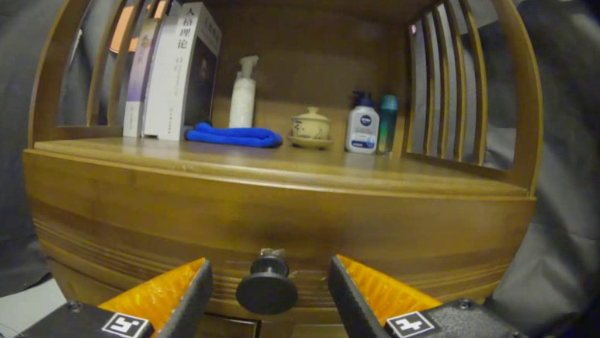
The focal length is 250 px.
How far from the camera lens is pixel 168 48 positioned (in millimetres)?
305

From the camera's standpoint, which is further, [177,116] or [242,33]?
[242,33]

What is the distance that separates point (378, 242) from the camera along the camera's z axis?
168 millimetres

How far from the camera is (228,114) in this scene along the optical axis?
49.3cm

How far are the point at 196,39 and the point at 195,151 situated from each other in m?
0.239

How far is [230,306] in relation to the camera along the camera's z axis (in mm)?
156

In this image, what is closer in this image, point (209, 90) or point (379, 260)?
point (379, 260)

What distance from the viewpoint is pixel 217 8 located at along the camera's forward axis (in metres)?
0.441

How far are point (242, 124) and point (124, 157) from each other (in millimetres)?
300

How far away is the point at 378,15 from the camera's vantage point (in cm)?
44.7

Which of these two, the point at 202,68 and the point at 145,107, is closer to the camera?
the point at 145,107

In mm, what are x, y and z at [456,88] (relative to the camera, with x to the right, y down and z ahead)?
(270, -151, 342)

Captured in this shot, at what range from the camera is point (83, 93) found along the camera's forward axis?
0.716 metres

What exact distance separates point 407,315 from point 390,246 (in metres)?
0.102

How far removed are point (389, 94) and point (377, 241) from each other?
1.431ft

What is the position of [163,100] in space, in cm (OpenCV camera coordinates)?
(-20.4, -11.9, 32.3)

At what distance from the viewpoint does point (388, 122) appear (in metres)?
0.489

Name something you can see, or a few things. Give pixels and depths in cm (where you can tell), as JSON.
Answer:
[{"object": "countertop", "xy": [266, 161]}, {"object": "small lidded ceramic pot", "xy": [310, 126], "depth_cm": 42.9}, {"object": "round dark knob", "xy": [267, 290]}, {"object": "folded blue cloth", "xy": [234, 135], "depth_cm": 35.7}, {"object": "wide drawer", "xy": [274, 221], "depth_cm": 16.3}, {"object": "white pump bottle", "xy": [243, 93], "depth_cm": 44.3}]
